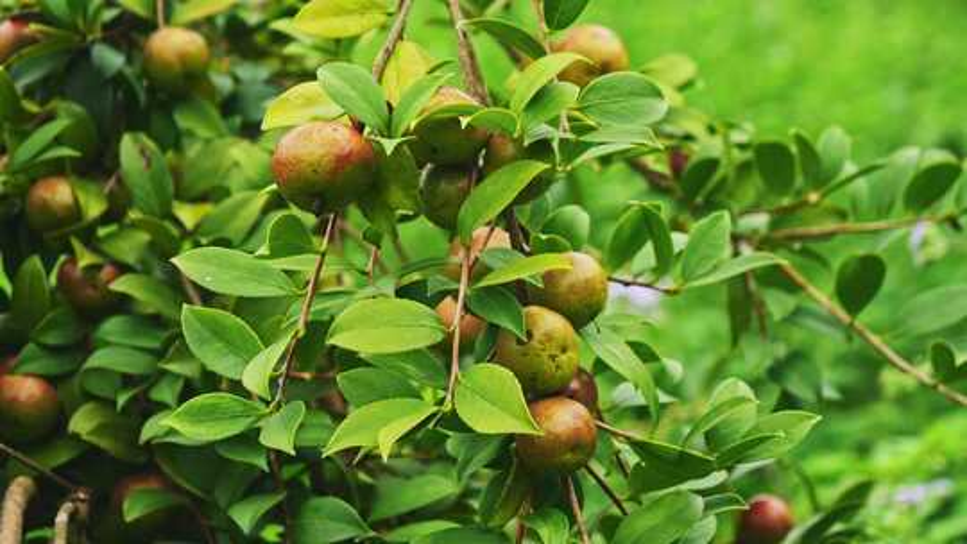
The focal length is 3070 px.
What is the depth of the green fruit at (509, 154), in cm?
116.0
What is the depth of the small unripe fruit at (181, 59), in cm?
139.2
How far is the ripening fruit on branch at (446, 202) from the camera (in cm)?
115.7
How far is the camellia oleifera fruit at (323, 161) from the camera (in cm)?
112.6
